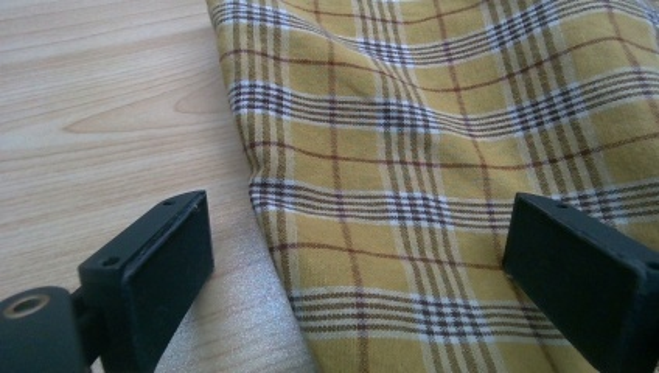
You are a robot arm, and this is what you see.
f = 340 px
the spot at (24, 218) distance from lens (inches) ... 4.2
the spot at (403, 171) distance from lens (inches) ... 4.2
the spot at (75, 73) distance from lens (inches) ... 5.4
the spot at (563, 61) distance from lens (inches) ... 4.1
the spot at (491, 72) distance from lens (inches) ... 4.6
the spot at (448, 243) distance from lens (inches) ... 3.8
